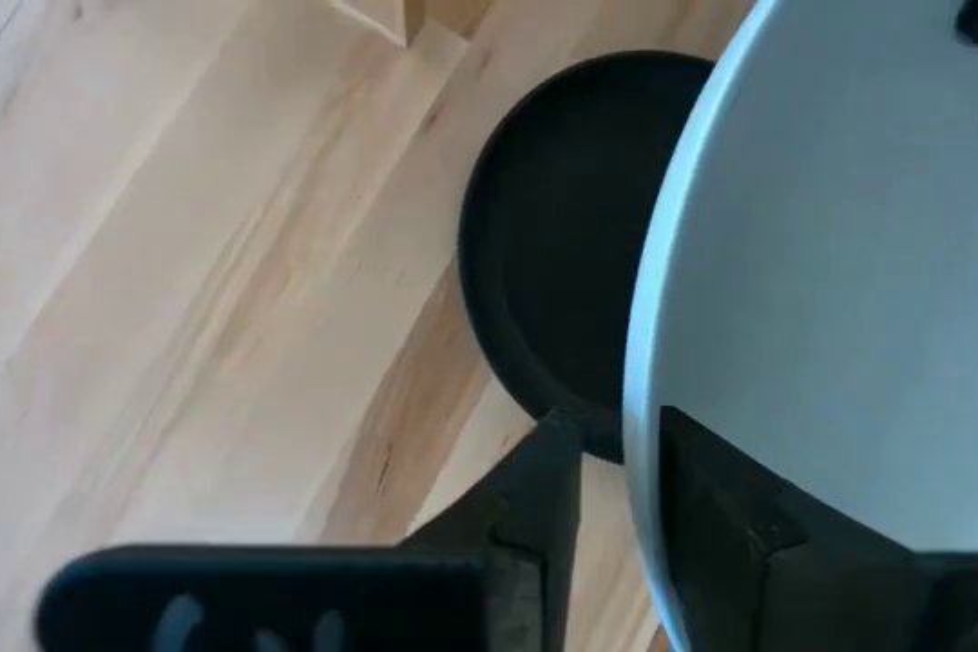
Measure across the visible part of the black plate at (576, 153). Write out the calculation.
Physical size ~ 16.7 cm
Opposite edges: (524, 408), (606, 57)
Size in the image = sqrt((606 - 524)**2 + (408 - 57)**2) = 360 px
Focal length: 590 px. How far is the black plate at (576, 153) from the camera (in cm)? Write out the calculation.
Distance from the camera = focal length * physical size / size in the image = 590 * 16.7 / 360 = 27.4 cm
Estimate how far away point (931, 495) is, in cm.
15.1
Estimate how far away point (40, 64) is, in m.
0.25
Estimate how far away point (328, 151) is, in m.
0.27
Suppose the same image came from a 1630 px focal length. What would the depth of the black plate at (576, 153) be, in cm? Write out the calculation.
Distance from the camera = focal length * physical size / size in the image = 1630 * 16.7 / 360 = 75.6 cm
